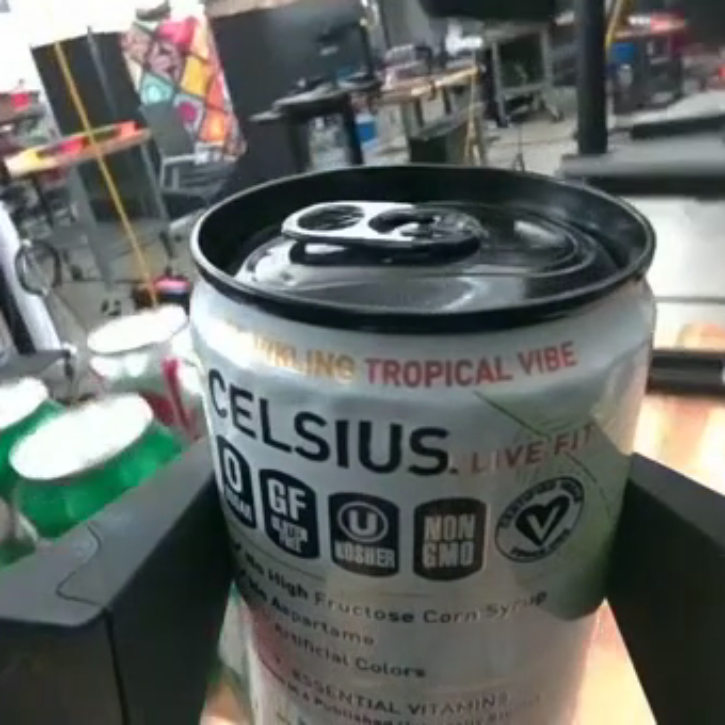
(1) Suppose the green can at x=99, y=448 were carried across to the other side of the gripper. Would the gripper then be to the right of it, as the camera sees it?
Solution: no
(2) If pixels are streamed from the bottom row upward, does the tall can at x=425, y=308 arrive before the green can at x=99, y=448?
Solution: no
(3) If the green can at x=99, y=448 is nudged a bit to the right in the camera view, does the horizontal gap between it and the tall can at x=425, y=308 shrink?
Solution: yes
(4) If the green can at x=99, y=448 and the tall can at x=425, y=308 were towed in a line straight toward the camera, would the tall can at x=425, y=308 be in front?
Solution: yes
